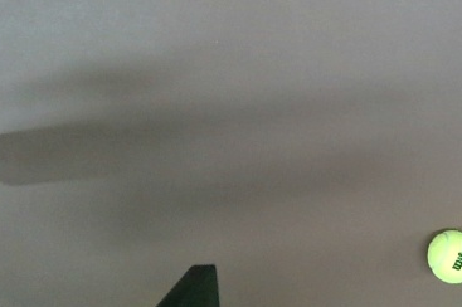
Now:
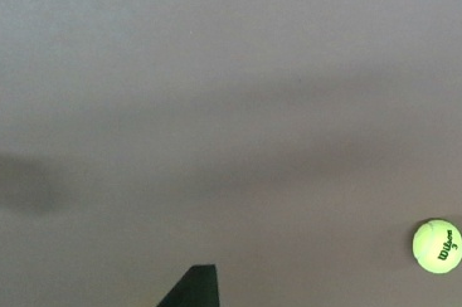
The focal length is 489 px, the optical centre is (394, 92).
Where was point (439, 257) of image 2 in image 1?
[454, 267]
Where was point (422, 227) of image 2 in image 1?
[437, 237]
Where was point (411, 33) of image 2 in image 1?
[429, 45]
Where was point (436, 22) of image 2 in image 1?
[454, 35]
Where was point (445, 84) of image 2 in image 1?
out of view
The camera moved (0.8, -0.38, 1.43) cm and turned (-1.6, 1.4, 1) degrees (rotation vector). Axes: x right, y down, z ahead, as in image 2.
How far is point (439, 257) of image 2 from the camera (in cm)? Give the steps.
Same point in image 1: (454, 267)
Lens distortion: small
Without the rotation = (454, 267) rotated by (1.6, -1.4, -1) degrees = (444, 250)
Shift in y = 250 − 257 = -7 px, too small to triangulate
Depth by eye ≈ 62.8 cm
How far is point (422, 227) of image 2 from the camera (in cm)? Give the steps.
Same point in image 1: (437, 237)
Lens distortion: small
Without the rotation = (437, 237) rotated by (1.6, -1.4, -1) degrees = (427, 221)
Shift in y = 221 − 227 = -6 px, too small to triangulate
Depth by eye ≈ 65.9 cm
